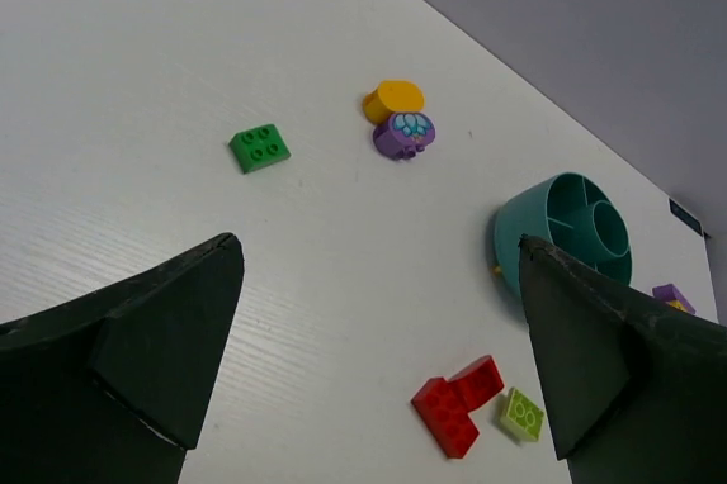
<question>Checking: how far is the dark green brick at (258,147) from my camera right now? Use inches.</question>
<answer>It's roughly 16.9 in from the lens.</answer>
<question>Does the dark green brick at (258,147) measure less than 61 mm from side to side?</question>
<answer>Yes.</answer>
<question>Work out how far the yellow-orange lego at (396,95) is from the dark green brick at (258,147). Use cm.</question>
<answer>Looks like 17.2 cm.</answer>
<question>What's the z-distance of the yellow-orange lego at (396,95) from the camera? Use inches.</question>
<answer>21.1 in from the camera.</answer>
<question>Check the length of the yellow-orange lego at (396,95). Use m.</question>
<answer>It comes to about 0.070 m.</answer>
